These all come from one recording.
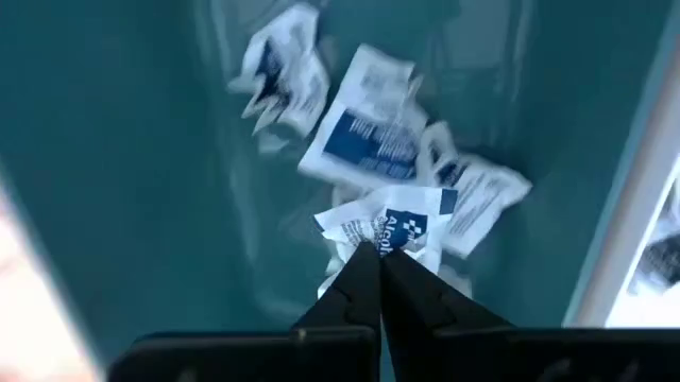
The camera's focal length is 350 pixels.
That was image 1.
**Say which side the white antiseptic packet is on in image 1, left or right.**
right

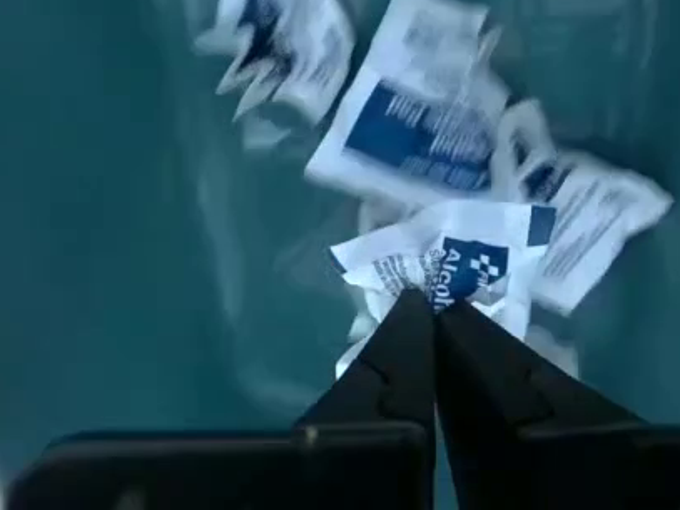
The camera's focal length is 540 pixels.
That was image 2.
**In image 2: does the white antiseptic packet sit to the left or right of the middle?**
right

